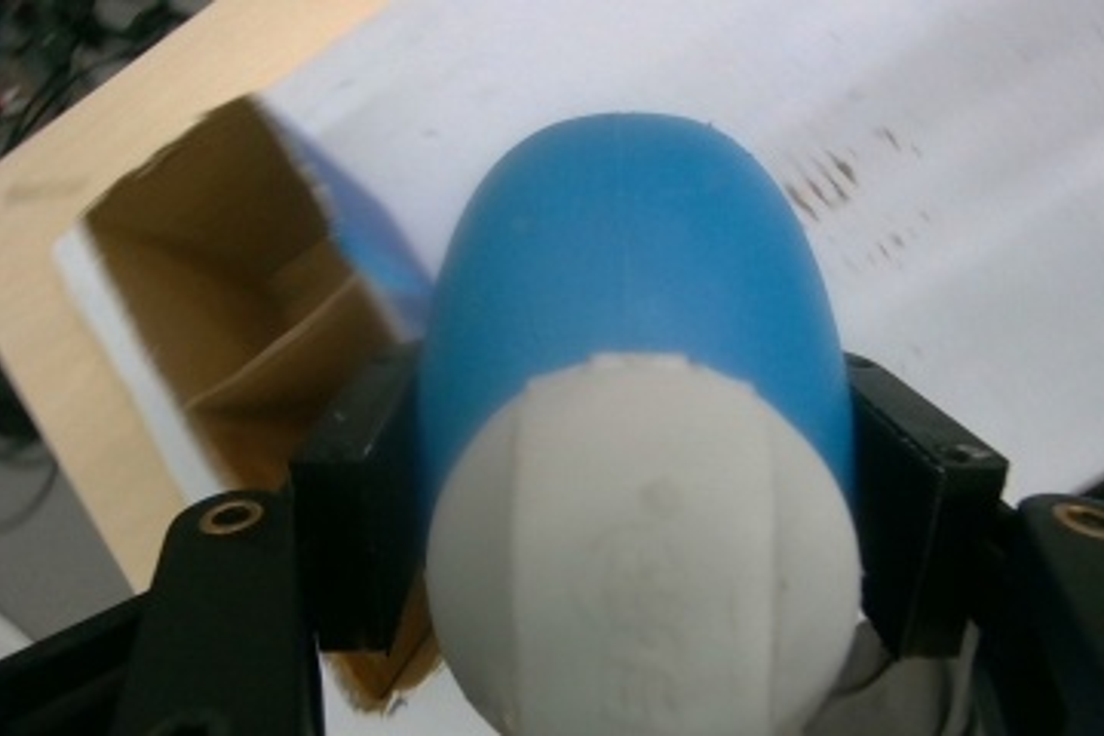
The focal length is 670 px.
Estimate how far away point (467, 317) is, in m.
0.084
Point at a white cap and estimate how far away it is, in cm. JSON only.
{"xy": [645, 565], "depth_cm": 5.9}
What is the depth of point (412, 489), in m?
0.088
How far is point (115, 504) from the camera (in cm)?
48.8
